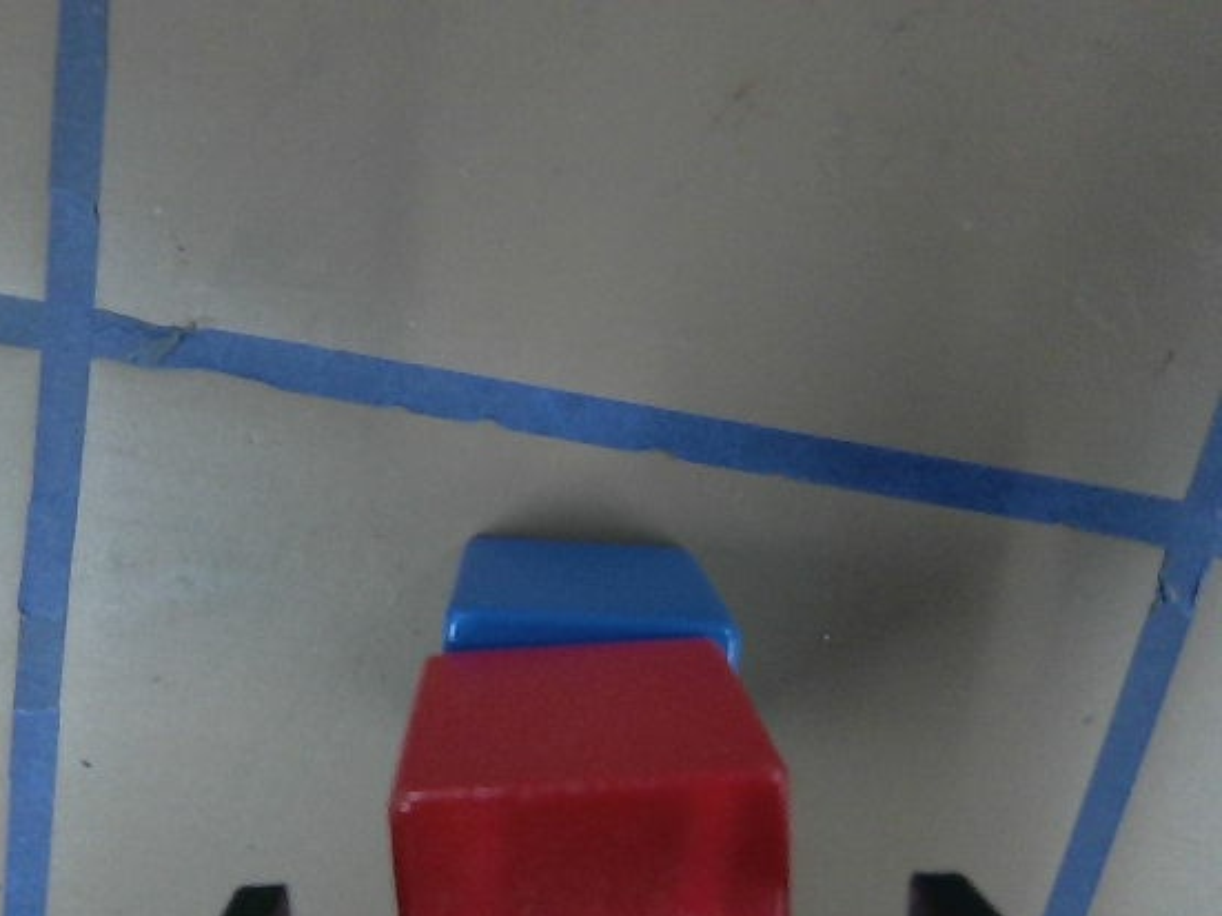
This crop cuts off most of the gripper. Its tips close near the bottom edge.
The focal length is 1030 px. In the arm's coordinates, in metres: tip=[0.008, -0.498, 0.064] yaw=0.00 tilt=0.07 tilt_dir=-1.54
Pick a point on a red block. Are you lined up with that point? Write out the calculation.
Red block: pixel (588, 808)
Where the gripper would land: (593, 906)
Error right in the image ≈ -0.002 m
Error up in the image ≈ 0.029 m
Image right, in the arm's axes = (cos(yaw), sin(yaw)) = (cos(0.00), sin(0.00)) = (1.000, 0.000)
Image up, in the arm's axes = (-sin(yaw), cos(yaw)) = (0.000, 1.000)
Move = error right × image right + error up × image up = -0.002 × (1.000, 0.000) + 0.029 × (0.000, 1.000) = (-0.002, 0.029) m
Target = tip + move = (0.008, -0.498) + (-0.002, 0.029) = (0.006, -0.469) m
Distance to move = √((-0.002)² + 0.029²) = 0.029 m
Lined up (within 0.02 m)? 0.029 ≥ 0.02, so no
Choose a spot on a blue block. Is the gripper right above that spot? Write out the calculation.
Blue block: pixel (528, 593)
Where the gripper would land: (593, 906)
Error right in the image ≈ -0.009 m
Error up in the image ≈ 0.043 m
Image right, in the arm's axes = (cos(yaw), sin(yaw)) = (cos(0.00), sin(0.00)) = (1.000, 0.000)
Image up, in the arm's axes = (-sin(yaw), cos(yaw)) = (0.000, 1.000)
Move = error right × image right + error up × image up = -0.009 × (1.000, 0.000) + 0.043 × (0.000, 1.000) = (-0.009, 0.043) m
Target = tip + move = (0.008, -0.498) + (-0.009, 0.043) = (-0.001, -0.455) m
Distance to move = √((-0.009)² + 0.043²) = 0.044 m
Lined up (within 0.02 m)? 0.044 ≥ 0.02, so no
